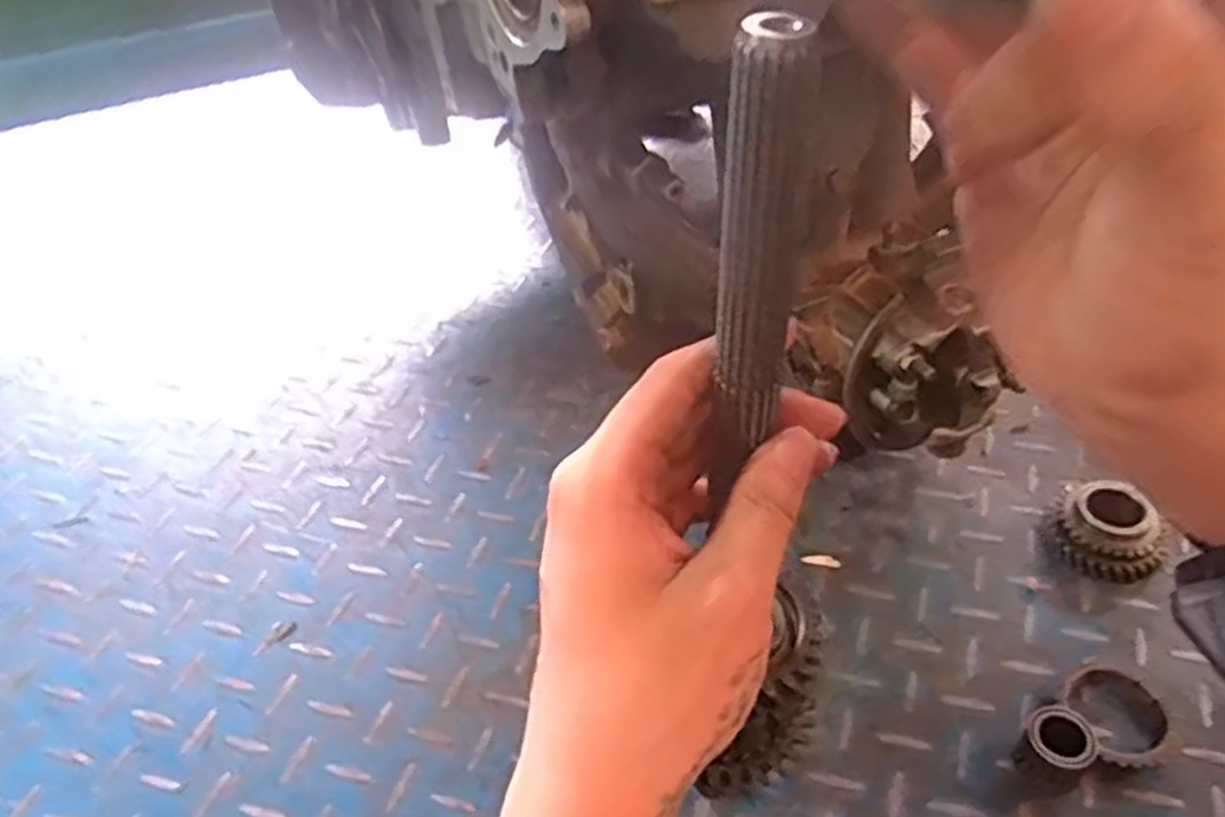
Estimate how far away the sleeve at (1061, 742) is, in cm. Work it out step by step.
Opposite edges: (1080, 714), (1029, 779)
Actual size ≈ 3.8 cm
Size in the image = √((1080 − 1029)² + (779 − 714)²) = 83 px
Focal length ≈ 880 px
Distance = focal length × actual size / size in the image = 880 × 3.8 / 83 = 40.3 cm
